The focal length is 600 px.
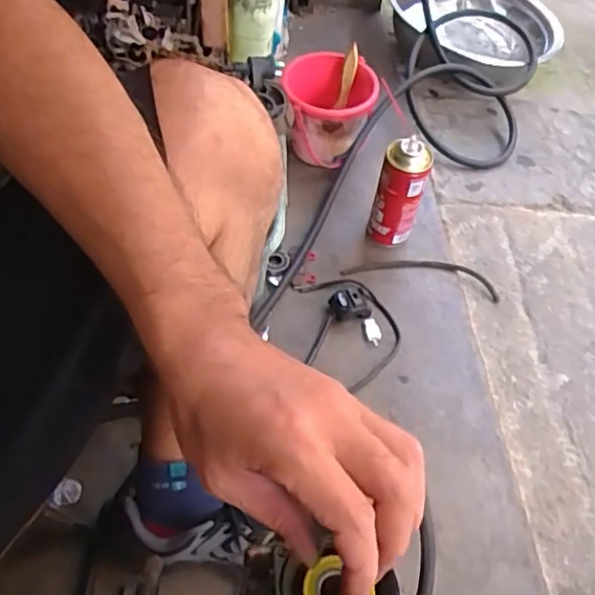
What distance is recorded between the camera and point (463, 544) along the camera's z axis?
700 mm

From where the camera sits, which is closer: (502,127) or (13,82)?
(13,82)

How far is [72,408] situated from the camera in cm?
42.0

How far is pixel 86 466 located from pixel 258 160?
1.583ft

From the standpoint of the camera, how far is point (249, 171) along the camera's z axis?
42.3cm

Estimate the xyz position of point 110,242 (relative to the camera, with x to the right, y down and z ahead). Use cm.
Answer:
(-9.7, -2.8, 31.3)

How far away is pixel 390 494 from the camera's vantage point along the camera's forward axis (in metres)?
0.26

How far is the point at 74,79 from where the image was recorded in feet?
1.07

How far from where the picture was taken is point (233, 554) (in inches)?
24.23

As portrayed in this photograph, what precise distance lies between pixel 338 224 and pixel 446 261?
0.603 ft

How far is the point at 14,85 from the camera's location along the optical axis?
319 millimetres

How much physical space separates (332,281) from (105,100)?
59.3cm

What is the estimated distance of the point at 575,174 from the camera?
3.700ft

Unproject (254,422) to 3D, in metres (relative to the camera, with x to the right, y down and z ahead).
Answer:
(-0.019, 0.055, 0.264)

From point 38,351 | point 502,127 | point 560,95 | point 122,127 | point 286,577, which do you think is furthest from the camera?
point 560,95

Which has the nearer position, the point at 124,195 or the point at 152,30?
the point at 124,195

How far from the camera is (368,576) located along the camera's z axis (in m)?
0.25

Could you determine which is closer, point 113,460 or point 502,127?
point 113,460

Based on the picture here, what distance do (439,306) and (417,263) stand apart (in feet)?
0.25

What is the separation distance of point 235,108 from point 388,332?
520mm

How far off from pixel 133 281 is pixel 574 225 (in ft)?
3.08

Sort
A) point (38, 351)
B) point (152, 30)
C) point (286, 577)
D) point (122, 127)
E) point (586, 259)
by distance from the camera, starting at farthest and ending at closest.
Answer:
point (586, 259), point (152, 30), point (38, 351), point (122, 127), point (286, 577)

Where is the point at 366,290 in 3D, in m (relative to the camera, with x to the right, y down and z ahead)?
(0.100, -0.010, 0.879)
